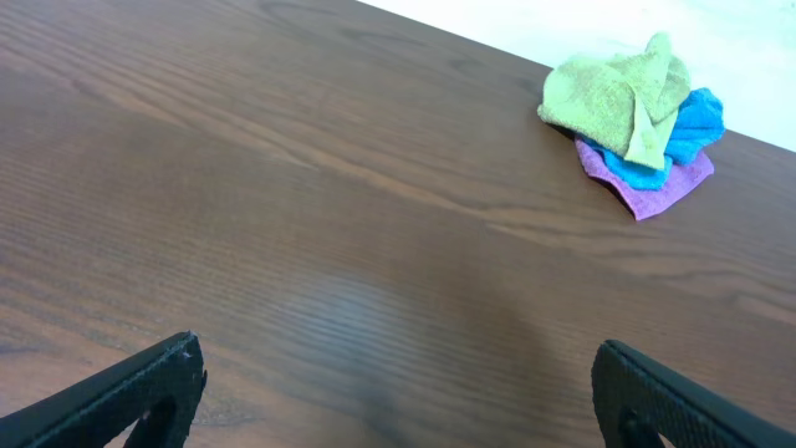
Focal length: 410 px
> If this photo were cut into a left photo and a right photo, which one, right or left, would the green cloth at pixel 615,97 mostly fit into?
Right
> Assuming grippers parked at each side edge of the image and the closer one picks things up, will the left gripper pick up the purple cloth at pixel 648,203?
No
